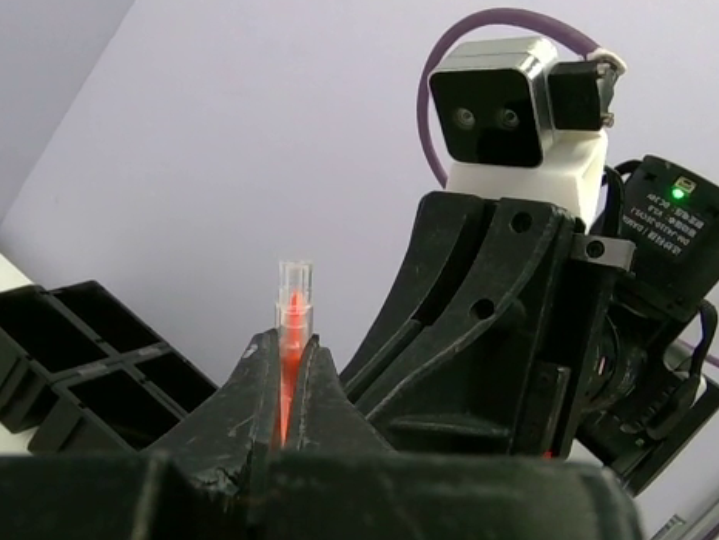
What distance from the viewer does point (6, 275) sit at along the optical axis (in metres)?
0.807

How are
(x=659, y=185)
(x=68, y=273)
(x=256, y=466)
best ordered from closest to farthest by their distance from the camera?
1. (x=256, y=466)
2. (x=659, y=185)
3. (x=68, y=273)

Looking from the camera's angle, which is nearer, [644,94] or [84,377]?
[84,377]

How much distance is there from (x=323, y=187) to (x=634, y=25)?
0.416 m

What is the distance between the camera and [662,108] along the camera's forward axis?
0.732m

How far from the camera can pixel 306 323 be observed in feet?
0.454

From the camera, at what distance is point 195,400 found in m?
0.752

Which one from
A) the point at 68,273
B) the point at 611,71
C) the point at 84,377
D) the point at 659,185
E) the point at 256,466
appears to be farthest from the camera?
the point at 68,273

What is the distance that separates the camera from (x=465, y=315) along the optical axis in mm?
191

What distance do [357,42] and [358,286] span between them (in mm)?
317

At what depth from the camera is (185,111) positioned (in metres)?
0.841

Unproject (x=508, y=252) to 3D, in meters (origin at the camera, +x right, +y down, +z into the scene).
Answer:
(0.047, -0.006, 0.198)

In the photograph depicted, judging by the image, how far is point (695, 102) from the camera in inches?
28.51

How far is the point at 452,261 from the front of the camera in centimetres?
20.9

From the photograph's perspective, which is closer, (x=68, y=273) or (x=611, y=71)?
(x=611, y=71)

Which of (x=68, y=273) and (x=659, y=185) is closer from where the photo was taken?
(x=659, y=185)

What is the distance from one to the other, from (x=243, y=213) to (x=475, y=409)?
67.0 cm

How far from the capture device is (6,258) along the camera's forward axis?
0.897 m

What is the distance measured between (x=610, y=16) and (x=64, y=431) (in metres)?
0.750

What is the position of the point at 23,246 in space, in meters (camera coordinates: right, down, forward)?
(-0.513, -0.037, 0.892)

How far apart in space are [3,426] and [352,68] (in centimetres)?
58.5

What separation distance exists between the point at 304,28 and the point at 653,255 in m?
0.663

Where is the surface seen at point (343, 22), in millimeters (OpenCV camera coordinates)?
(-22, -322, 799)
